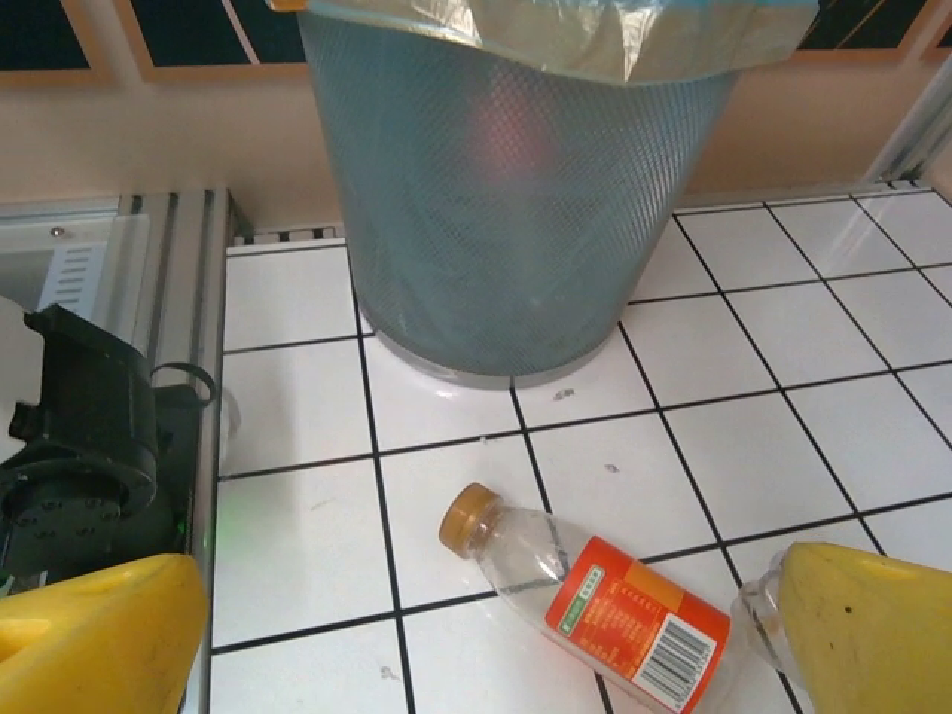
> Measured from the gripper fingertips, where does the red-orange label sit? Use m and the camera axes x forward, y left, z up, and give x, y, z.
(0.182, -0.070, -0.085)
